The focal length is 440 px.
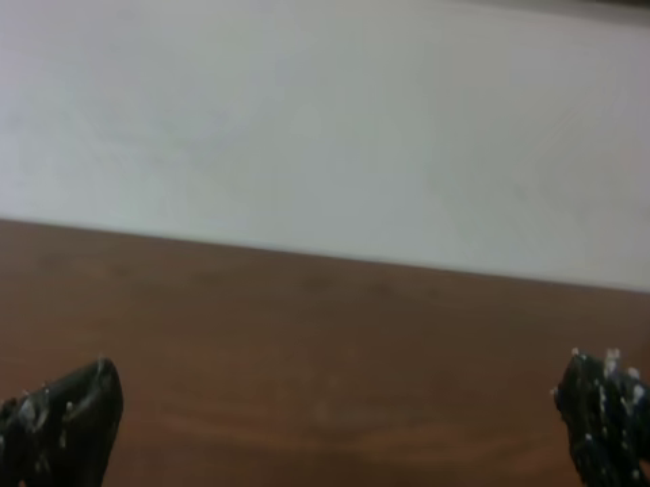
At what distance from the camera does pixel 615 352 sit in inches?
19.90

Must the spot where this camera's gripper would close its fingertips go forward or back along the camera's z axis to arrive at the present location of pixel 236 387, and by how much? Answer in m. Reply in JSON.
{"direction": "forward", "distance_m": 0.296}

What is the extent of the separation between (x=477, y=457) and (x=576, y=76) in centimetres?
47.9

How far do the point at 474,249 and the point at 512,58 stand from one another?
0.860ft

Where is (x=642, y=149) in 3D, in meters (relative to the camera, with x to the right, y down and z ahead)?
(0.431, -0.128, 0.585)

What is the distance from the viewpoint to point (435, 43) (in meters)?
0.541

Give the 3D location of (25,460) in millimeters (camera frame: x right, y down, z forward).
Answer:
(-45, 33, 67)

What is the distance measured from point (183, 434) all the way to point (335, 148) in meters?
0.394

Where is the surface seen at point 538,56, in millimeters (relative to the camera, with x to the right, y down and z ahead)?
(268, -236, 544)

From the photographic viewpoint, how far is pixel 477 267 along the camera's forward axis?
65.7 centimetres

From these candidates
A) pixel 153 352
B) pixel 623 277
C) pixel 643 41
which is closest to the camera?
pixel 153 352

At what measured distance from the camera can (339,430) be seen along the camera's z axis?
0.360m

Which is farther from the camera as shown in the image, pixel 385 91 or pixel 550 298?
pixel 550 298

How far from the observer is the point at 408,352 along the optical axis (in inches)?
18.31

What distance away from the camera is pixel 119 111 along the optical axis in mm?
580

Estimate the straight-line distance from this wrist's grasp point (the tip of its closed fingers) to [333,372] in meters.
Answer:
0.341

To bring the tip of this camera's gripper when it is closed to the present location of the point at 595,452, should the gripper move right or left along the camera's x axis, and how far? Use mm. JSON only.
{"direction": "right", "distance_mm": 51}

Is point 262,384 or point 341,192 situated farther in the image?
point 341,192

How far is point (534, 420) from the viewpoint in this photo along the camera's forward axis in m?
0.394

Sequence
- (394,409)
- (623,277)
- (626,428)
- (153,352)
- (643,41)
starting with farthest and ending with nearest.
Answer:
(623,277), (643,41), (153,352), (394,409), (626,428)

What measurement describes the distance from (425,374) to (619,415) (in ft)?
1.239

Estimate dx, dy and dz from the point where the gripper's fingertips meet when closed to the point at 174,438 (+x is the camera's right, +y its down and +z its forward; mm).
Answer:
(-116, 115, 241)

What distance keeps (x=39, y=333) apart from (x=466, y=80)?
0.559m

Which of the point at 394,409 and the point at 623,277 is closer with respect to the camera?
the point at 394,409

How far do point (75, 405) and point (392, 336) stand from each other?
17.03 inches

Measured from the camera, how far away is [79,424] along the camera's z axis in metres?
0.080

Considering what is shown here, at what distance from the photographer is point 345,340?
0.473m
